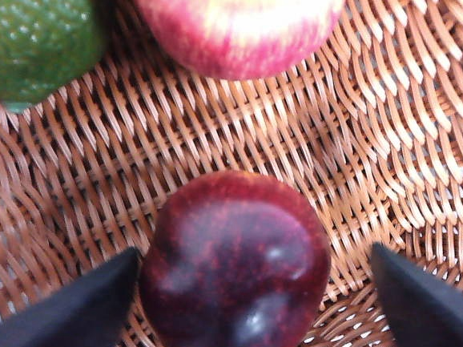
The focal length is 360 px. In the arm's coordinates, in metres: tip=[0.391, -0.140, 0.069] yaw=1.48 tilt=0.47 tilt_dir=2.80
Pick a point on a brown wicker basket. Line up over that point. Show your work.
Brown wicker basket: at (384, 127)
Where the gripper would land: (258, 254)
Offset right in the image ~ 0.055 m
Offset up in the image ~ 0.048 m
Image right, in the arm's axes = (cos(yaw), sin(yaw)) = (cos(1.48), sin(1.48)) = (0.091, 0.996)
Image up, in the arm's axes = (-sin(yaw), cos(yaw)) = (-0.996, 0.091)
Move = offset right * image right + offset up * image up = 0.055 * (0.091, 0.996) + 0.048 * (-0.996, 0.091) = (-0.043, 0.059) m
Target = tip + move = (0.391, -0.140) + (-0.043, 0.059) = (0.348, -0.081) m
Distance to move = sqrt((-0.043)**2 + 0.059**2) = 0.073 m
Already lined up (within 0.02 m)? 0.073 >= 0.02, so no
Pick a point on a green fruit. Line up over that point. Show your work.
Green fruit: at (53, 18)
Where the gripper would land: (258, 254)
Offset right in the image ~ -0.062 m
Offset up in the image ~ 0.071 m
Image right, in the arm's axes = (cos(yaw), sin(yaw)) = (cos(1.48), sin(1.48)) = (0.091, 0.996)
Image up, in the arm's axes = (-sin(yaw), cos(yaw)) = (-0.996, 0.091)
Move = offset right * image right + offset up * image up = -0.062 * (0.091, 0.996) + 0.071 * (-0.996, 0.091) = (-0.076, -0.055) m
Target = tip + move = (0.391, -0.140) + (-0.076, -0.055) = (0.315, -0.195) m
Distance to move = sqrt((-0.076)**2 + (-0.055)**2) = 0.094 m
Already lined up (within 0.02 m)? 0.094 >= 0.02, so no
